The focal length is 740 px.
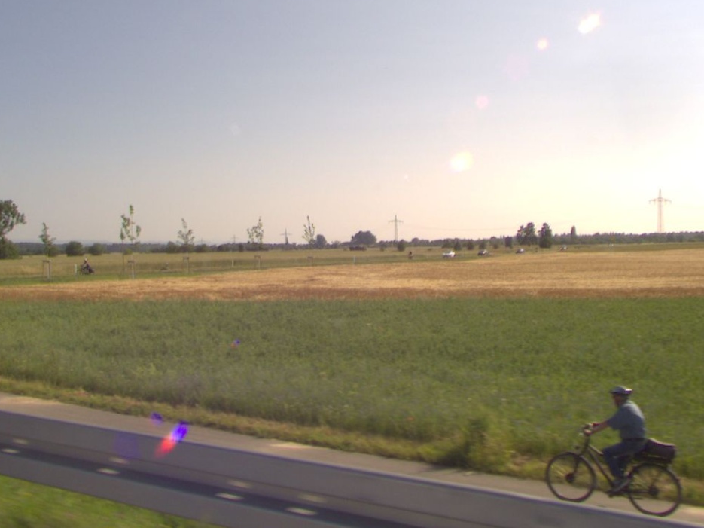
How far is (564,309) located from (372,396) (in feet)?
75.6

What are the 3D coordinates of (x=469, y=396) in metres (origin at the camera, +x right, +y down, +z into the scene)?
(2.61, 2.86, 16.78)

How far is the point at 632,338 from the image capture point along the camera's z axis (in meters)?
25.7

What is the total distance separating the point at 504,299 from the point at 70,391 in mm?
28062

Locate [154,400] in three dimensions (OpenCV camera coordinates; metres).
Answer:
(-4.70, 3.13, 17.42)

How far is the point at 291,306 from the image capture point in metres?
37.4

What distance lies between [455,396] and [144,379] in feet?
25.5

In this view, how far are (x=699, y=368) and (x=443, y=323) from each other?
448 inches

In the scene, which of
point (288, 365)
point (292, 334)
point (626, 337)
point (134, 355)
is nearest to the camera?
point (288, 365)

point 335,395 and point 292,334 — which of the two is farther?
point 292,334

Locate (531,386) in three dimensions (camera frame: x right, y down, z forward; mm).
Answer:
(4316, 2839, 18217)

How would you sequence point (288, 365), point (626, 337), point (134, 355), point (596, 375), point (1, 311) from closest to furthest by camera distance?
point (596, 375)
point (288, 365)
point (134, 355)
point (626, 337)
point (1, 311)

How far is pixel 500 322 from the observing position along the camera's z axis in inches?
1228

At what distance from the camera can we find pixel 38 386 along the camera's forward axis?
1888cm

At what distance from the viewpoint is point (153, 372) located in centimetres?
1877

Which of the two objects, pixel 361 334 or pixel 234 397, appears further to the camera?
pixel 361 334

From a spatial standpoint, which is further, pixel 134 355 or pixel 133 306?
pixel 133 306

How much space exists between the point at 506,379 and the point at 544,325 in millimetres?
11411

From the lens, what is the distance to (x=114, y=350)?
2316 centimetres

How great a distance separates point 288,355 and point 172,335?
587 centimetres

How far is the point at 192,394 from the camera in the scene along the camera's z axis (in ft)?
56.6

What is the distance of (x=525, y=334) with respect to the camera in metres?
26.8

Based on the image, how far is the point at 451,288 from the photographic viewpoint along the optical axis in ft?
170
